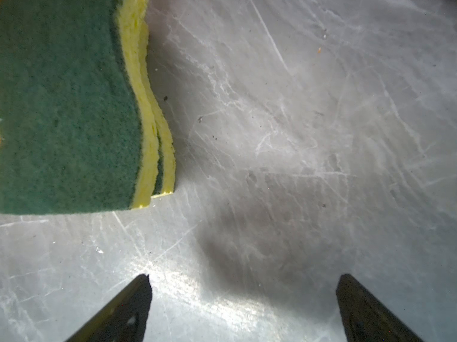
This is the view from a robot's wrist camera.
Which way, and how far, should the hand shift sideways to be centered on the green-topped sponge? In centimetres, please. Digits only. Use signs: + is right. -6.9
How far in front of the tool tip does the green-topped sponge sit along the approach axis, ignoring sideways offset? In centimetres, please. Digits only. 2.4
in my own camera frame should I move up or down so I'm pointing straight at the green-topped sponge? up
